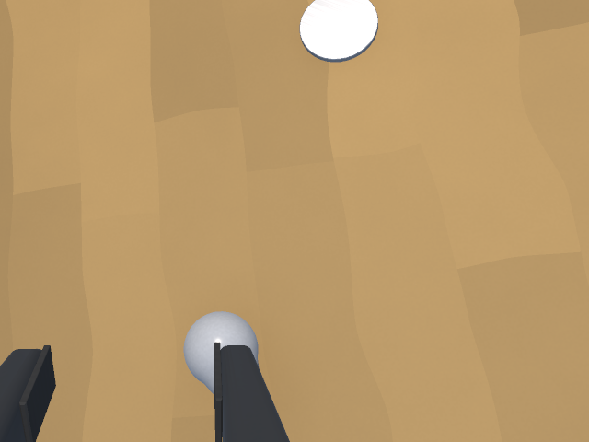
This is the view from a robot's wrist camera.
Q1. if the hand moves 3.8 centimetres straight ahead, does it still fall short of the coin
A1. Yes.

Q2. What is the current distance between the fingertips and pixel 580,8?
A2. From the end effector fingertips to pixel 580,8 it is 16 centimetres.

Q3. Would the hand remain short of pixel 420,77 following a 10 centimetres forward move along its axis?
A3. No.

